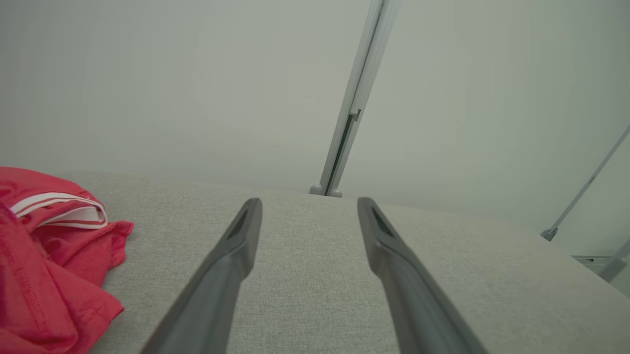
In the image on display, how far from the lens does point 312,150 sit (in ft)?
2.48

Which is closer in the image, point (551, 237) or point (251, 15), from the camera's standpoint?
point (251, 15)

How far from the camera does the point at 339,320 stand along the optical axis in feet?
0.78

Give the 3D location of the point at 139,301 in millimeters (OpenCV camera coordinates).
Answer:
(-157, 101, 208)

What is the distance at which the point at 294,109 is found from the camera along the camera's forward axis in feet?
2.26

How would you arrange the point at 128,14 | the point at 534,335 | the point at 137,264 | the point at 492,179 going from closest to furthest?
1. the point at 137,264
2. the point at 534,335
3. the point at 128,14
4. the point at 492,179

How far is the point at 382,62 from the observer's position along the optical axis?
648 mm

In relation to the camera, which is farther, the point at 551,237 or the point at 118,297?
the point at 551,237

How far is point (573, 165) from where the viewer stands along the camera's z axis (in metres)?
0.91

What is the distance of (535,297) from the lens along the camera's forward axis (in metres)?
0.34

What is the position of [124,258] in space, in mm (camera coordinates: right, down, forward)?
(-198, 73, 242)

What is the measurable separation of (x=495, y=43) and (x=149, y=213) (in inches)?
35.85

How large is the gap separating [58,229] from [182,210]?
138 mm

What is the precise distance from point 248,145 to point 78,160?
0.49m

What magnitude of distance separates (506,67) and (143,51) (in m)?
0.99

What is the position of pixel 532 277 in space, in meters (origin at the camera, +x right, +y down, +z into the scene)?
(0.365, 0.151, 0.395)

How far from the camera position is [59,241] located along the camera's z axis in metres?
0.19

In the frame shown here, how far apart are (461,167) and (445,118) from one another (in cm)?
20.9

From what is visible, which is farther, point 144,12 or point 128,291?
point 144,12

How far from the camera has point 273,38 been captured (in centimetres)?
59.6

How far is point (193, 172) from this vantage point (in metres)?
0.74

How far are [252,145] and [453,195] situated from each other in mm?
744

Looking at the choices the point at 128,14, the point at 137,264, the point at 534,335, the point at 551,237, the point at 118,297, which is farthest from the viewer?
the point at 551,237
